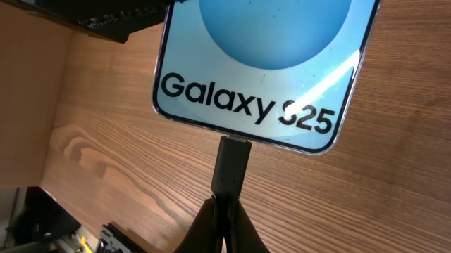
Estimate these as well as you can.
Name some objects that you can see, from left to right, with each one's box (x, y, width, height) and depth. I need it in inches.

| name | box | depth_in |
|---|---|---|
| black plastic part | [0, 0, 171, 43] | 3.6 |
| black plastic part | [211, 136, 41, 64] | 3.4 |

